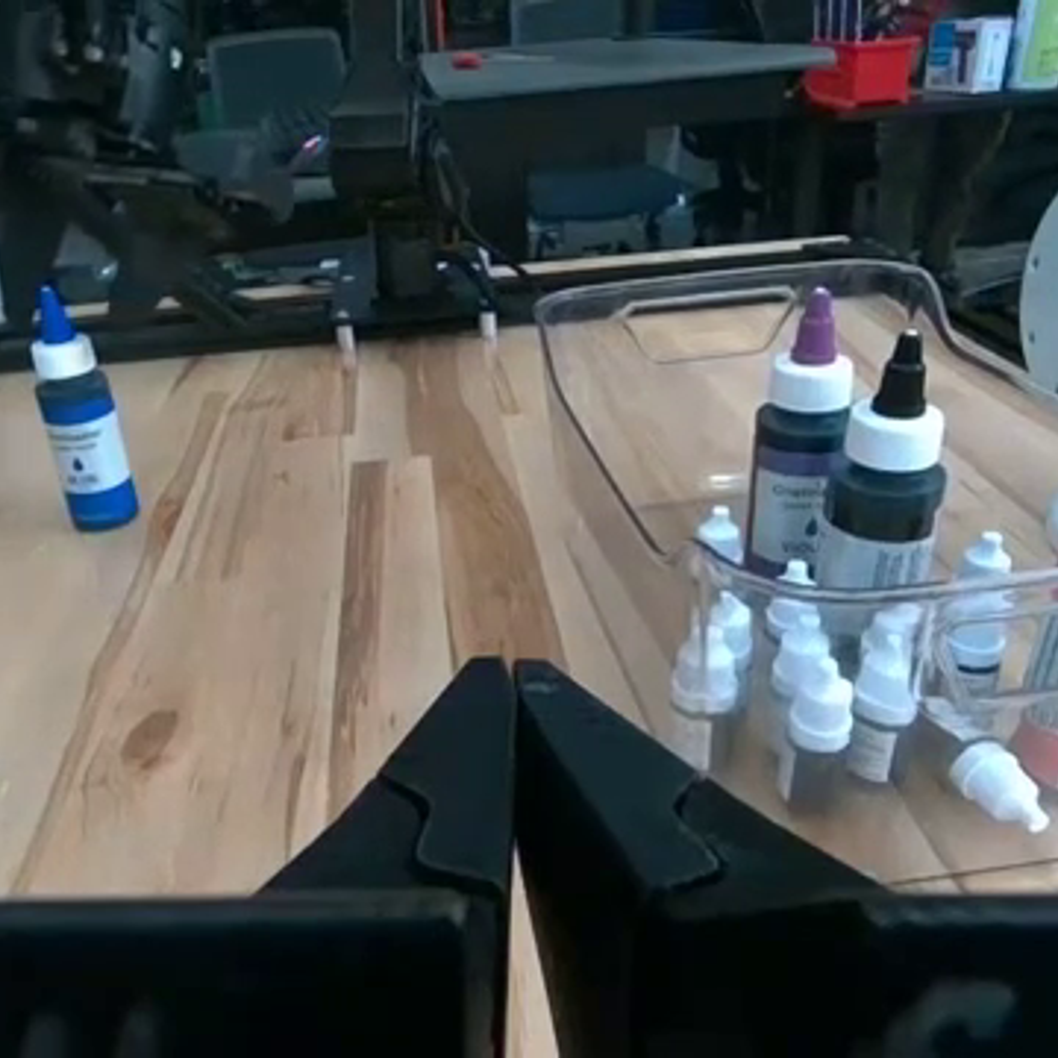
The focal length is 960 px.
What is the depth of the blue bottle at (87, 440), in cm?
46.1
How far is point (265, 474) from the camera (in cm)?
53.2
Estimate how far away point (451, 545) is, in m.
0.445
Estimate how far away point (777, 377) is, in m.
0.314
